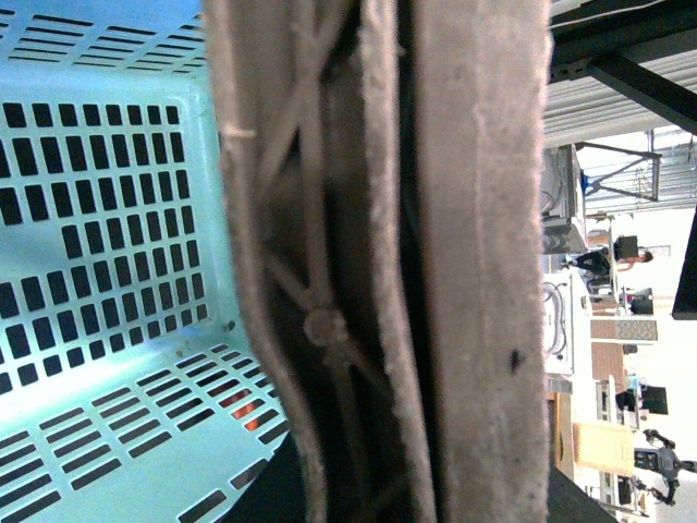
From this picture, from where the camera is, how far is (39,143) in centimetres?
13.1

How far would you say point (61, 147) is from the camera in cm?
13.4

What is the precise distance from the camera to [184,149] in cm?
16.2

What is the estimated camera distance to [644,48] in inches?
23.22

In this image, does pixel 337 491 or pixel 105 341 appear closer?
pixel 337 491

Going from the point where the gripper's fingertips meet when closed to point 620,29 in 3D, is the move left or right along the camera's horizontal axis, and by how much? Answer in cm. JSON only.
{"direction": "right", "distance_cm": 36.4}

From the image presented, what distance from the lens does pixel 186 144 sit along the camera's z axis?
162 mm

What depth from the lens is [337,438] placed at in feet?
0.204

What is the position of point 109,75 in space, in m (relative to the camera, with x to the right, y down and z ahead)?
(-0.075, -0.060, 0.135)

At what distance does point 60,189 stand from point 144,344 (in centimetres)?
6.2

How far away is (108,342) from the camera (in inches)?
6.07

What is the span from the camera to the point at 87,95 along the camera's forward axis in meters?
0.137

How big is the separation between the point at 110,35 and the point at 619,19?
69.2 centimetres

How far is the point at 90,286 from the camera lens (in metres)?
0.147

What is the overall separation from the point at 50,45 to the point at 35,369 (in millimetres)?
102

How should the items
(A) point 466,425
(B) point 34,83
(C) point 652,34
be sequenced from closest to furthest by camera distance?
(A) point 466,425 → (B) point 34,83 → (C) point 652,34

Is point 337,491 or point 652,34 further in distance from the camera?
point 652,34

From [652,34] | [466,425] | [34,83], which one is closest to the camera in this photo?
[466,425]

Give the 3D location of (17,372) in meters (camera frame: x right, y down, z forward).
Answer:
(-0.106, 0.034, 0.139)

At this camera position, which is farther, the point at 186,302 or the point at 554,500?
the point at 186,302

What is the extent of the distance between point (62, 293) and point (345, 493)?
126mm

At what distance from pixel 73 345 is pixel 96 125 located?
0.074 metres

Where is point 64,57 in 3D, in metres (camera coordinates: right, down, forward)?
(-0.082, -0.060, 0.124)

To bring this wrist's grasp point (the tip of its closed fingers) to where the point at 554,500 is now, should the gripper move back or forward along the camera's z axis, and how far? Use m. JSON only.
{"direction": "back", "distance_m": 0.043}

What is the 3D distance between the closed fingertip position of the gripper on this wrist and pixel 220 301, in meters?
0.103

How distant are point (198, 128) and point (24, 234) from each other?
68 mm

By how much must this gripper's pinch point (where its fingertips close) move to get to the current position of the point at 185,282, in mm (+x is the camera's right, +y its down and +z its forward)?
(-73, -15, 69)
